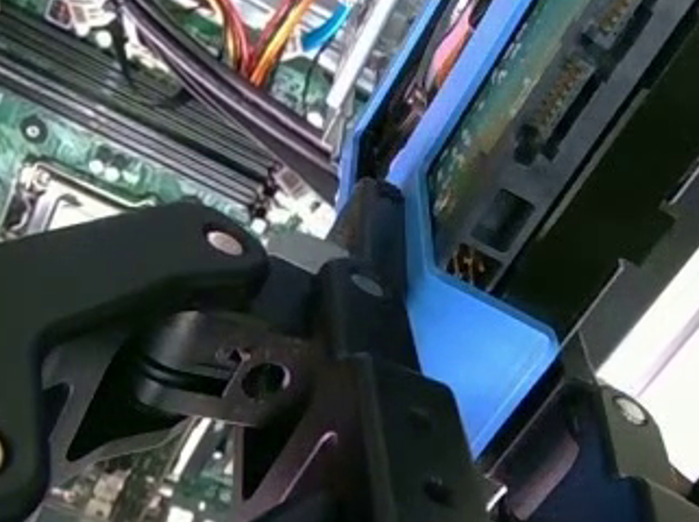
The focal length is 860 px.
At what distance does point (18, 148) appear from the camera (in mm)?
398

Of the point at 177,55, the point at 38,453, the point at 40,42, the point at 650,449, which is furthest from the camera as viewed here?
the point at 40,42

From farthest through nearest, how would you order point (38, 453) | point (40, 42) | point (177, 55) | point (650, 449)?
point (40, 42)
point (177, 55)
point (650, 449)
point (38, 453)

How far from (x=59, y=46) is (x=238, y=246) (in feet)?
0.949

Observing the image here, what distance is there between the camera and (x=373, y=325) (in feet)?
0.366

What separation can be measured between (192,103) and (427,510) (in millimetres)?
321

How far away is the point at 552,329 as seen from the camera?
0.444 feet

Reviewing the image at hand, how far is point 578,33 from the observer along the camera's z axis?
0.128 metres

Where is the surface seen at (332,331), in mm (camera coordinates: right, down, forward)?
(-2, 9, 108)

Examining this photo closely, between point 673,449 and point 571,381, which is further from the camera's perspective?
point 673,449

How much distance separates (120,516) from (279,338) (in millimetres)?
379

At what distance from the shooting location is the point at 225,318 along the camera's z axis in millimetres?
111

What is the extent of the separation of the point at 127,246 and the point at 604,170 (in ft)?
0.244

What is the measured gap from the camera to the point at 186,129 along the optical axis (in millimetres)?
383

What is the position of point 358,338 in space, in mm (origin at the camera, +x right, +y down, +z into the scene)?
(1, 10, 107)

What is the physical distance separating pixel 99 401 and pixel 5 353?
2.6 cm

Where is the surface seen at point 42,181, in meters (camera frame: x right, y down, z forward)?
(-0.139, -0.036, 0.401)

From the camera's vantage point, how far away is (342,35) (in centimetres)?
31.5

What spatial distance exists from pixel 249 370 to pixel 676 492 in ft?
0.191

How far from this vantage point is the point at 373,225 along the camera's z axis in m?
0.143

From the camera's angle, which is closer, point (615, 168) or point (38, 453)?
point (38, 453)

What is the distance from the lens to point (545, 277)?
14.0 centimetres

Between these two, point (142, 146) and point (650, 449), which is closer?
point (650, 449)
